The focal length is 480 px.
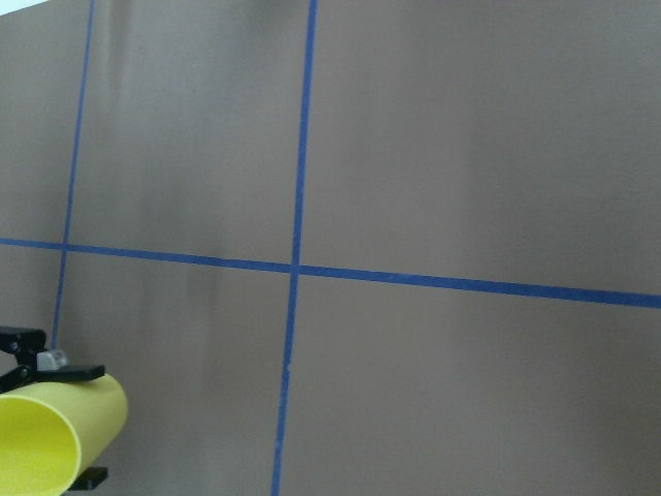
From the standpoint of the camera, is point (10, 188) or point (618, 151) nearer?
point (618, 151)

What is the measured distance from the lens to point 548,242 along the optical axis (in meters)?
0.399

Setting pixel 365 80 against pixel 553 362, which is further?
pixel 365 80

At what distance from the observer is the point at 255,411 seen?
0.518 m

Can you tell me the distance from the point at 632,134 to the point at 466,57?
15.9 centimetres

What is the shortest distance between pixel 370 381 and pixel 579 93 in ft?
1.036

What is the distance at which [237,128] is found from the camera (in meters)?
0.566

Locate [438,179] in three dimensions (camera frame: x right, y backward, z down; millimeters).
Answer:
(101, -447, -63)

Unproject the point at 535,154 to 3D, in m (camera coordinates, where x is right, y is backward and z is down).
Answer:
(0.176, -0.409, -0.079)

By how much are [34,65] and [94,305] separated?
1.402 ft

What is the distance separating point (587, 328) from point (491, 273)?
0.280 feet

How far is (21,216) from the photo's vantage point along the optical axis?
0.758 meters

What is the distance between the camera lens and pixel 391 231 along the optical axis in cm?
46.4

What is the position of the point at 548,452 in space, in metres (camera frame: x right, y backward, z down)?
(0.177, -0.384, 0.166)

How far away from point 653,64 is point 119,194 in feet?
2.021

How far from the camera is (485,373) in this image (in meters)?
0.412

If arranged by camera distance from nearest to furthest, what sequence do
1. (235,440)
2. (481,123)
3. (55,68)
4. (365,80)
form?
(481,123) → (365,80) → (235,440) → (55,68)

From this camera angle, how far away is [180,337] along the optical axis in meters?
0.579

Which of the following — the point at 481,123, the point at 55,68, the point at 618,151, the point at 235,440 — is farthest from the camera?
the point at 55,68

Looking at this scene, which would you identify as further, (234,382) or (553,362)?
(234,382)

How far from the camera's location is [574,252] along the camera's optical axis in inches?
15.31

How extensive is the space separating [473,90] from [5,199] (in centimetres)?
75.4

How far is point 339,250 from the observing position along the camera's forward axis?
1.603 feet
